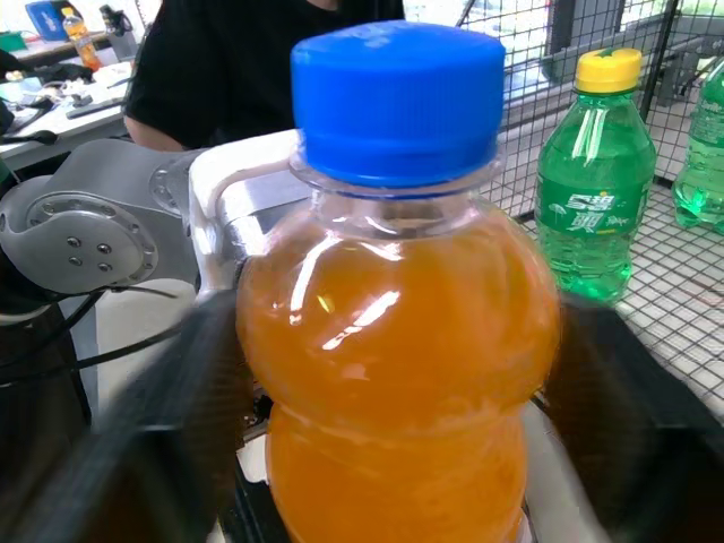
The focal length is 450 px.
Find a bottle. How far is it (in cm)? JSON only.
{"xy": [398, 316], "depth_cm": 6.6}
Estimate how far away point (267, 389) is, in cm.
7.8
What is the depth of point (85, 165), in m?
0.197
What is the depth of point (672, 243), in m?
0.341
